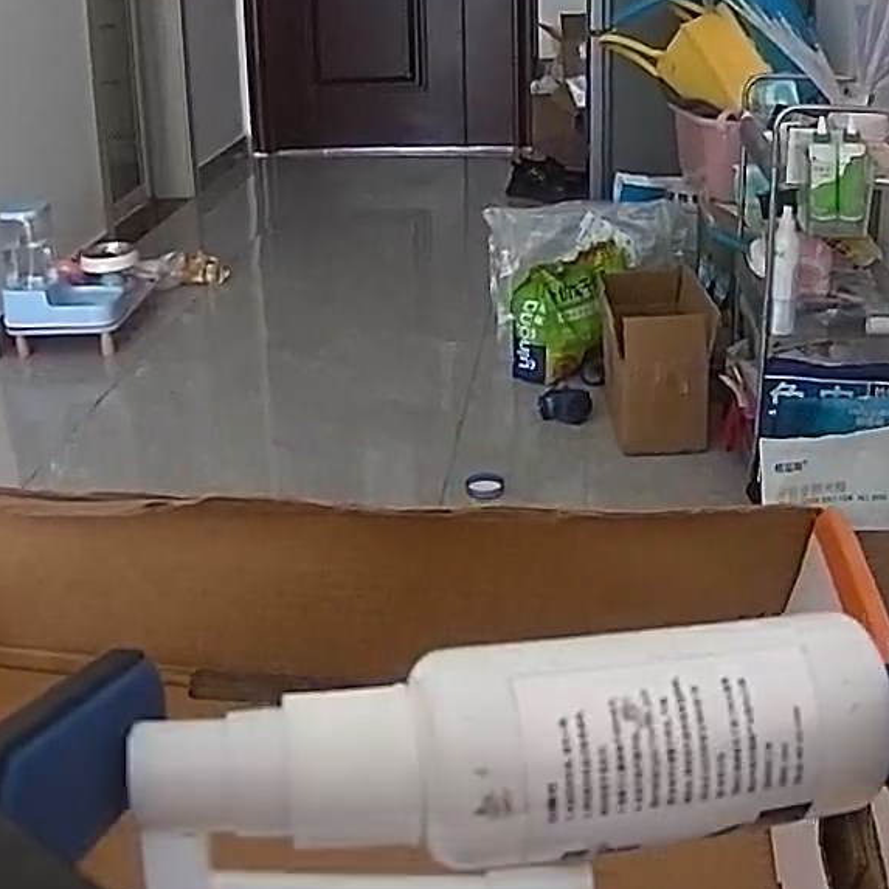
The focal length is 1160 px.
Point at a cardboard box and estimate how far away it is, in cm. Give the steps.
Pixel: (660, 318)
Edge pixels: (604, 361), (711, 358)
Size in the image = √((711 - 604)² + (361 - 358)²) = 107 px
Real size ≈ 19.5 cm
Distance from the camera = focal length × real size / size in the image = 1160 × 19.5 / 107 = 211.4 cm
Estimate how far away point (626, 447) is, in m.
2.158
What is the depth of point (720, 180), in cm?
233.7
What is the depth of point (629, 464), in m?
2.133
